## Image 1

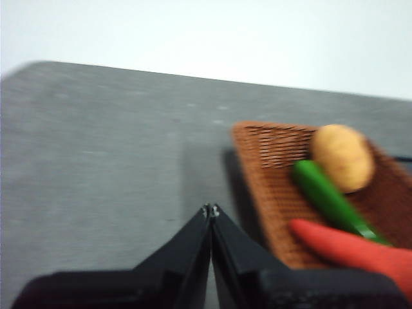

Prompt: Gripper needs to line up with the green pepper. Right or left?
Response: Right

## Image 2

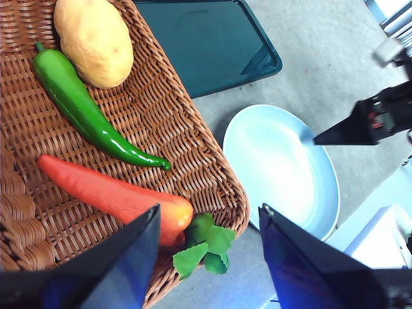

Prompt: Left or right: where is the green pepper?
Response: Left

